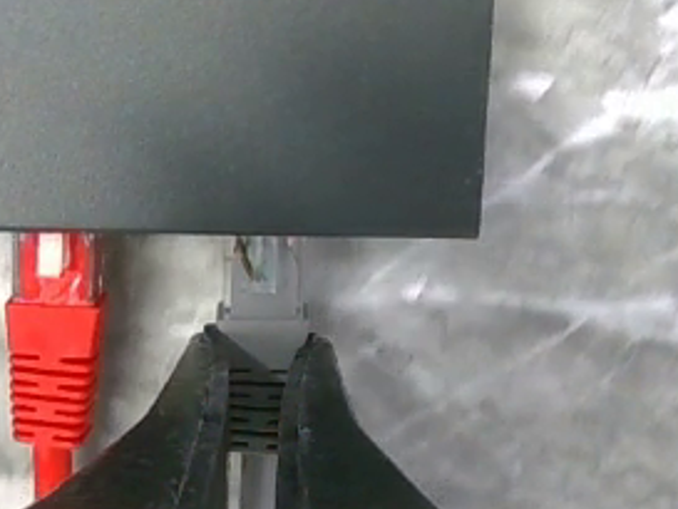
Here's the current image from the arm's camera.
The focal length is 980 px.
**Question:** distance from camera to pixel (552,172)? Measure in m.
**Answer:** 0.155 m

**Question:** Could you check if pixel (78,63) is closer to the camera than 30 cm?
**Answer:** Yes

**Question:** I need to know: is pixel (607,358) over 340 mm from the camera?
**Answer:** No

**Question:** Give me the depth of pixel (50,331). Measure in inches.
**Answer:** 5.4 in

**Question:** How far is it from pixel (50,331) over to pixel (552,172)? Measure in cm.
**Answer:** 8.0 cm

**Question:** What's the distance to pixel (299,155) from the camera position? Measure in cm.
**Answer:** 12.6 cm

